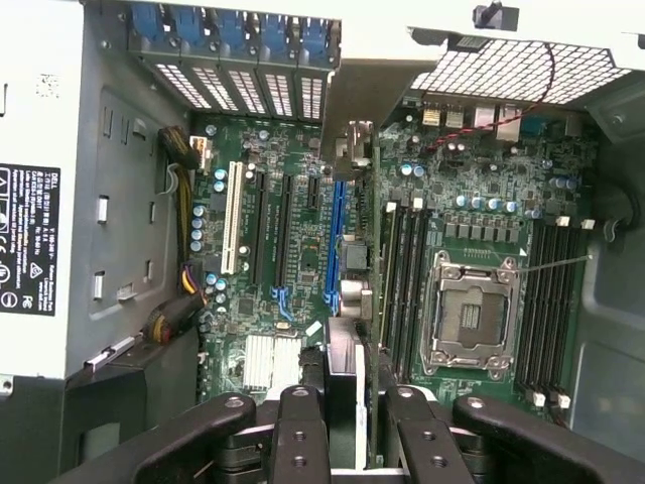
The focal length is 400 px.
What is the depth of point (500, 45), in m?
0.202
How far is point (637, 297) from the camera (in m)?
0.274
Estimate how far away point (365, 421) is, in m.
0.116
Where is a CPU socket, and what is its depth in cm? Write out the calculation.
Pixel: (471, 315)
Edge pixels: (465, 367), (475, 266)
Size in pixels = √((475 - 465)² + (367 - 266)²) = 101 px
Real size ≈ 8.3 cm
Depth = focal length × real size / size in pixels = 400 × 8.3 / 101 = 32.9 cm
